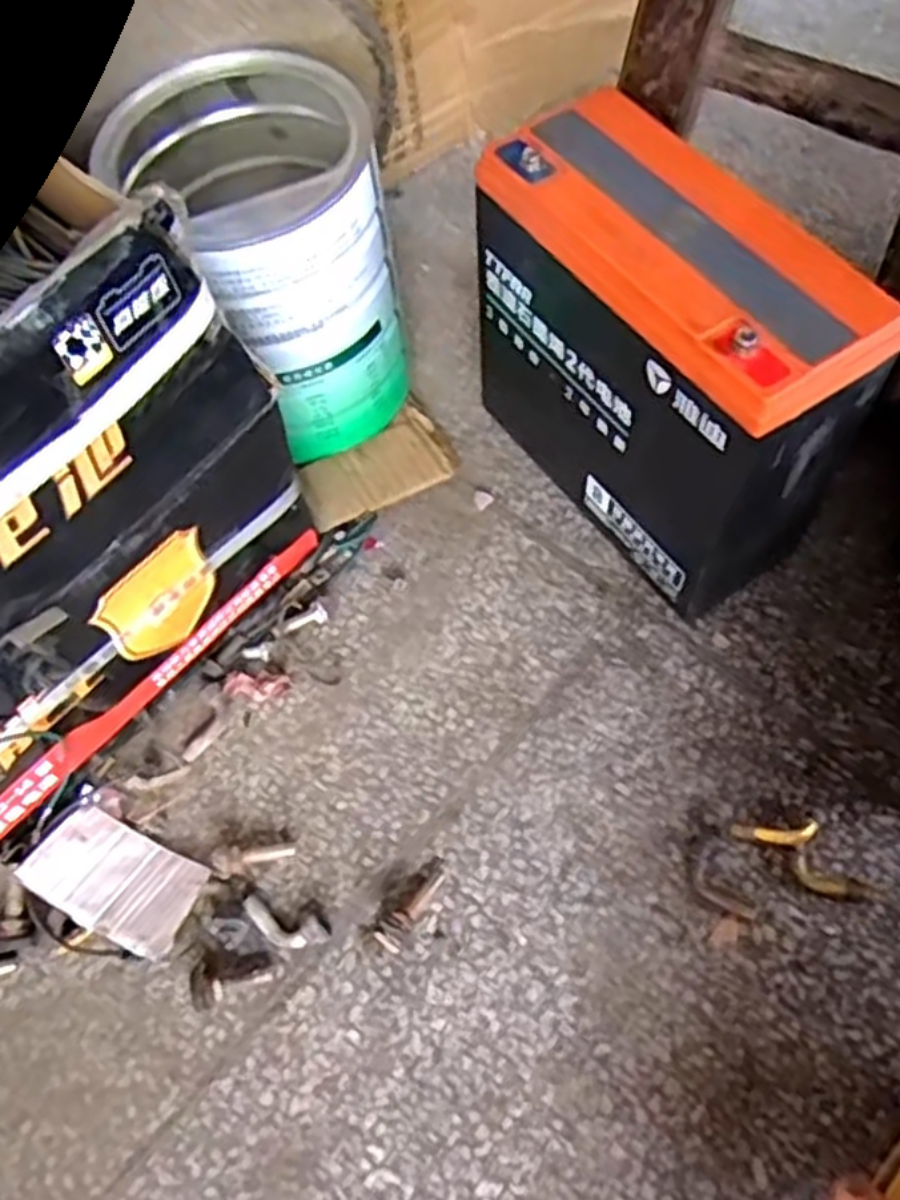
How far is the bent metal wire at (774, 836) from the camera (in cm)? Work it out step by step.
Opposite edges: (730, 835), (818, 831)
True size ~ 3.9 cm
Apparent size = sqrt((818 - 730)**2 + (835 - 831)**2) = 88 px
Focal length ~ 960 px
Distance from the camera = focal length * true size / apparent size = 960 * 3.9 / 88 = 42.5 cm
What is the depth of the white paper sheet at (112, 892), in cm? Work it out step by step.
Opposite edges: (38, 844), (183, 925)
True size ~ 7.4 cm
Apparent size = sqrt((183 - 38)**2 + (925 - 844)**2) = 166 px
Distance from the camera = focal length * true size / apparent size = 960 * 7.4 / 166 = 42.8 cm
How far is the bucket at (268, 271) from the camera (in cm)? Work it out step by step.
Opposite edges: (156, 75), (397, 418)
True size ~ 22.1 cm
Apparent size = sqrt((397 - 156)**2 + (418 - 75)**2) = 419 px
Distance from the camera = focal length * true size / apparent size = 960 * 22.1 / 419 = 50.6 cm
